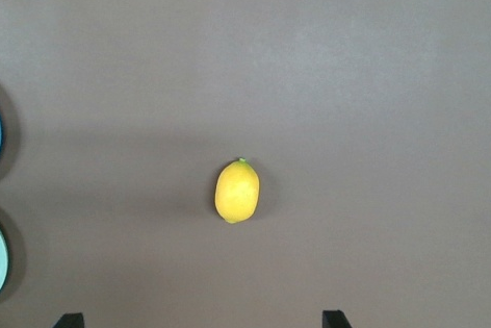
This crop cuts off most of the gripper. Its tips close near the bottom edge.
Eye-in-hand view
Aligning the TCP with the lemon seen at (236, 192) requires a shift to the right.
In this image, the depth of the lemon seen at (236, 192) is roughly 55.0 cm.
